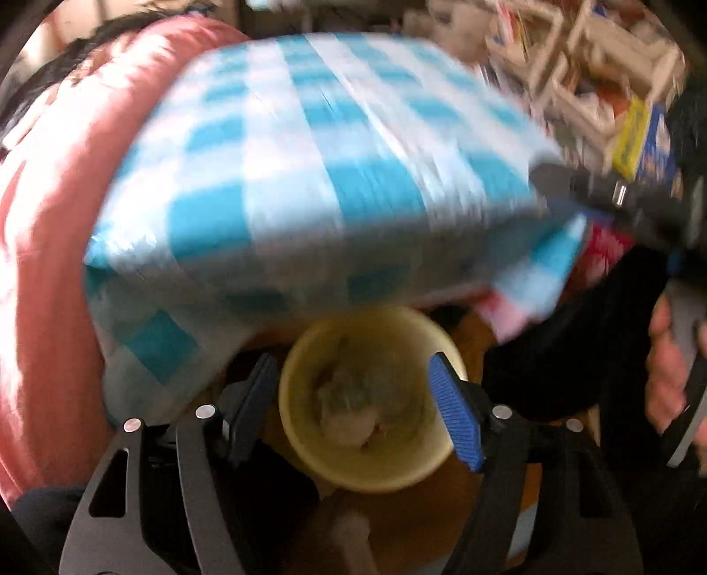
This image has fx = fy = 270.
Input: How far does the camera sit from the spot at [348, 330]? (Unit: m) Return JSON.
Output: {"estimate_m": 0.433}
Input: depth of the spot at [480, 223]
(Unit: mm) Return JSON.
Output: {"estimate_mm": 204}
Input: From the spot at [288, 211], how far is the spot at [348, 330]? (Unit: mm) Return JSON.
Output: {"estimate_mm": 294}
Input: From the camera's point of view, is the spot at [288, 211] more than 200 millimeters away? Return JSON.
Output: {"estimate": false}
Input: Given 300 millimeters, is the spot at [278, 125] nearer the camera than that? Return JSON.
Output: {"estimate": true}
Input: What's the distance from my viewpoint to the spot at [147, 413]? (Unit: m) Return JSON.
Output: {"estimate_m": 0.184}
